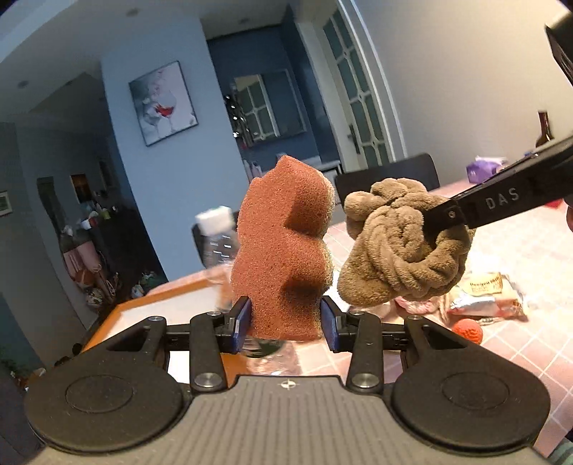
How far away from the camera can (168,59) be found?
1526 millimetres

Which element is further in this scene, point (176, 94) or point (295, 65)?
point (295, 65)

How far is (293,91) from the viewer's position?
2.27 m

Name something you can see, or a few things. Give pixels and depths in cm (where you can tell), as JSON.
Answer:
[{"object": "orange-rimmed tray", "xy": [157, 307], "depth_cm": 39.3}, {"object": "tan towel", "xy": [401, 257], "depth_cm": 19.0}, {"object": "brown notched sponge", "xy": [284, 246], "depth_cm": 15.4}, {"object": "orange ball", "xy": [467, 331]}]

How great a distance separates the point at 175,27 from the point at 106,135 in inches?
85.07

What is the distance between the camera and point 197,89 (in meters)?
1.67

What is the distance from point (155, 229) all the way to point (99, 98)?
192.9 centimetres

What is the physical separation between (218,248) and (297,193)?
0.14 m

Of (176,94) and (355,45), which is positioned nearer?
(355,45)

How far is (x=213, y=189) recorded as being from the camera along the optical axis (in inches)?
74.57

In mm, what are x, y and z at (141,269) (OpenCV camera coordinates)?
(-1812, 370, 2890)

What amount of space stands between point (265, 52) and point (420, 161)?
6.661ft

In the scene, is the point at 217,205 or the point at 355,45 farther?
the point at 217,205

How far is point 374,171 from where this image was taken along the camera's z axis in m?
0.92

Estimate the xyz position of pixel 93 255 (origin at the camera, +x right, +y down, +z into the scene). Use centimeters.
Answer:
(-199.3, 16.7, 217.0)

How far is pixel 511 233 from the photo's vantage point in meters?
0.45

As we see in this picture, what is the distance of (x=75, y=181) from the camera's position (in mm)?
2189

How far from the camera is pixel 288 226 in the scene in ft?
0.53
